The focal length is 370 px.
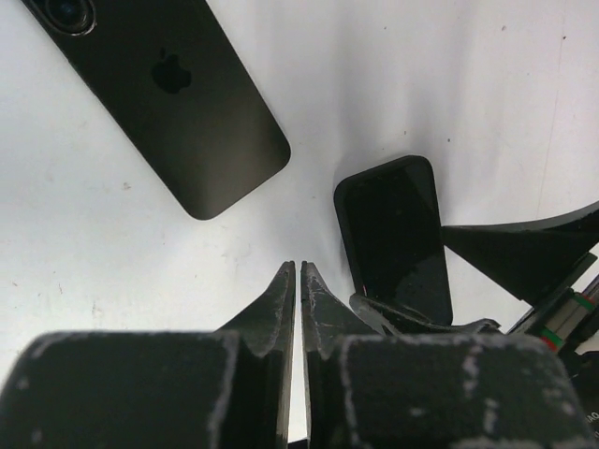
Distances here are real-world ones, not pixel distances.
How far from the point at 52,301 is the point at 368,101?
217mm

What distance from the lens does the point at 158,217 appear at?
0.20 metres

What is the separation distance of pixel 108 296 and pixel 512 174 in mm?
311

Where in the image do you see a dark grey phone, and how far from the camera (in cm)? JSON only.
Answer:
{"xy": [168, 94], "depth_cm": 18.6}

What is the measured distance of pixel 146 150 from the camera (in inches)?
7.37

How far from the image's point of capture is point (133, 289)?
20.6 centimetres

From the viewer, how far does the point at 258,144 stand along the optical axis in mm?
209

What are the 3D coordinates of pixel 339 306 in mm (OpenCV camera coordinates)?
(10, 22, 97)

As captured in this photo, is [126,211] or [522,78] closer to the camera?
[126,211]

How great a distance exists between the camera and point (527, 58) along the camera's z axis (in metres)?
0.28

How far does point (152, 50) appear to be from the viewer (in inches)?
7.02

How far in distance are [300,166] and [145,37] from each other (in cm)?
10.6

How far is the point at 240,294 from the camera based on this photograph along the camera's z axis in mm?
232

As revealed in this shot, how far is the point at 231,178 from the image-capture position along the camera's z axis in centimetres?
20.7

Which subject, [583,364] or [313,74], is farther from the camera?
[313,74]

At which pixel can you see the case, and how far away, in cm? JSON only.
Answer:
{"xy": [393, 234], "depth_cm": 25.6}

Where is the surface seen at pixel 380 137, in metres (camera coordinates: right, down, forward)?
(0.053, -0.057, 0.246)

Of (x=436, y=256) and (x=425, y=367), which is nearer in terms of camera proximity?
(x=425, y=367)

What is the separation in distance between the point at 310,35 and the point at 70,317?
0.683 ft
